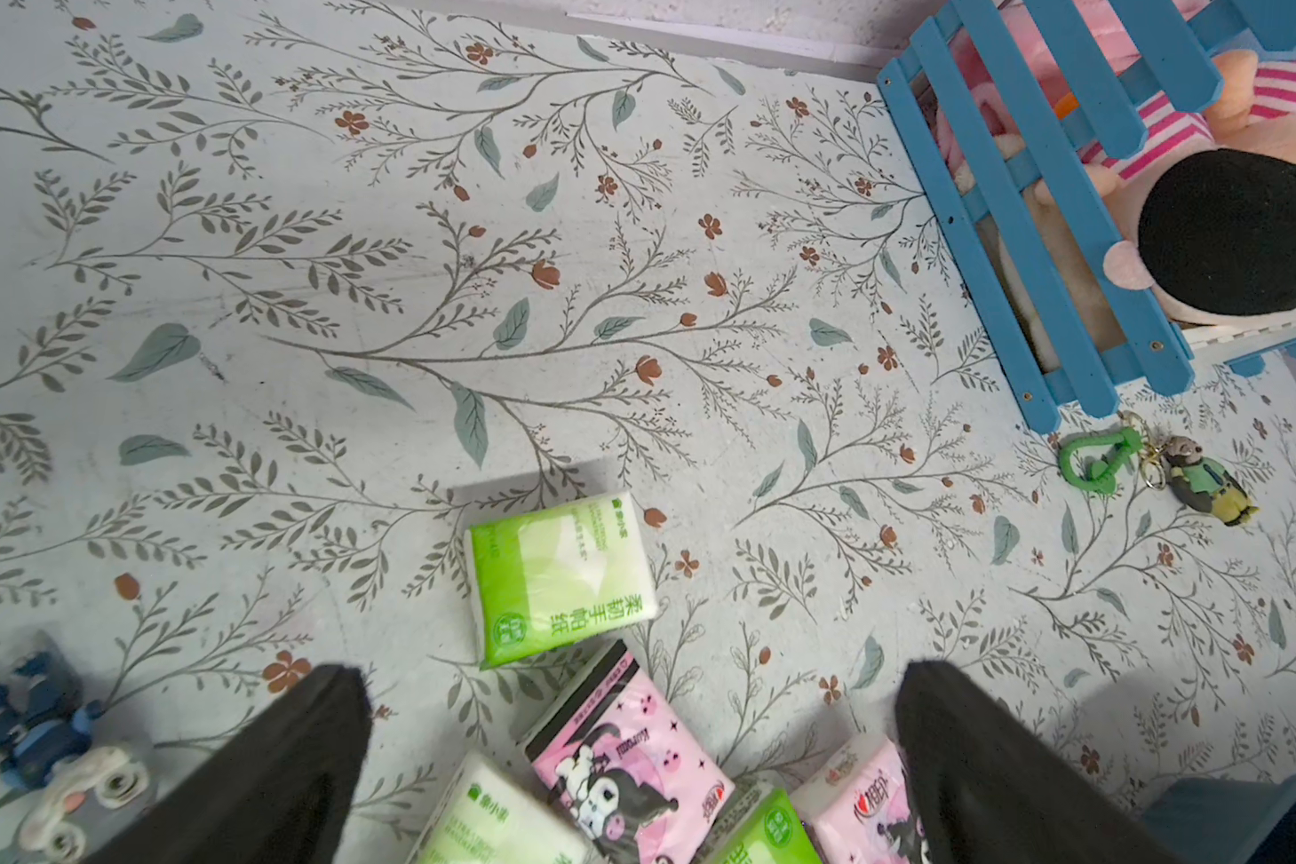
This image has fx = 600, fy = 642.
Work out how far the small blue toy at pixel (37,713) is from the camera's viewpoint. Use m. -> 0.192
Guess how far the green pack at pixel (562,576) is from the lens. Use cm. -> 25.4
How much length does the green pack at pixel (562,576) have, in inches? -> 3.0
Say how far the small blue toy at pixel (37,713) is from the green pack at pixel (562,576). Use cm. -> 17.3
